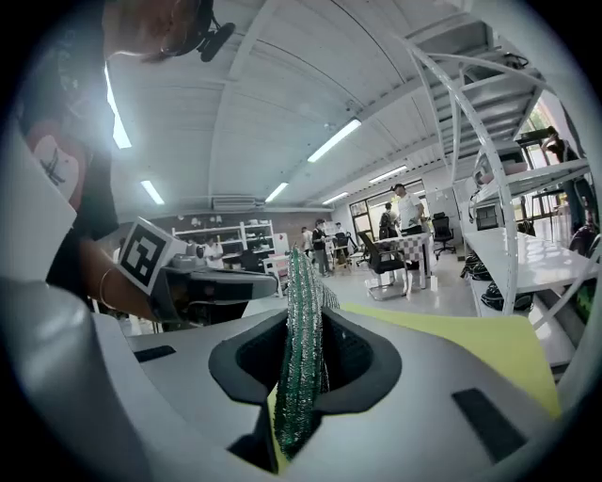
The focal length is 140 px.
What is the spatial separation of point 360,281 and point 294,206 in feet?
11.898

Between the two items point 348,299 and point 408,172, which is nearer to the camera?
point 348,299

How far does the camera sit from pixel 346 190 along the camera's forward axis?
490.9cm

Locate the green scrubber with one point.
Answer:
(297, 382)

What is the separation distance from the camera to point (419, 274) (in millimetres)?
2290

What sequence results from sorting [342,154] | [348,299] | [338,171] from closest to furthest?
[348,299] < [342,154] < [338,171]

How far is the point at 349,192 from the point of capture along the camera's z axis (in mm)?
4920

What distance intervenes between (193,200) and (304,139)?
11.764 ft

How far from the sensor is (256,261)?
13.454ft

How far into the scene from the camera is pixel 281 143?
2.456 metres

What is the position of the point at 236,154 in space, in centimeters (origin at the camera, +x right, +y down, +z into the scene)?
(-145.6, -170.9, 242.4)

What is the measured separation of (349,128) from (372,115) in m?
0.487

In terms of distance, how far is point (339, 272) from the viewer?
157.79 inches

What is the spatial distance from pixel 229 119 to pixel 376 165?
12.891 feet

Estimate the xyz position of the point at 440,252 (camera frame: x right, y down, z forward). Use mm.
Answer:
(3823, 383, 3217)

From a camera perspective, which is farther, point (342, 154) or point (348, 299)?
point (342, 154)

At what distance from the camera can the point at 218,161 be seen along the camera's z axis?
95.60 inches

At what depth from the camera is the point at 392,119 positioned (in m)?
2.021
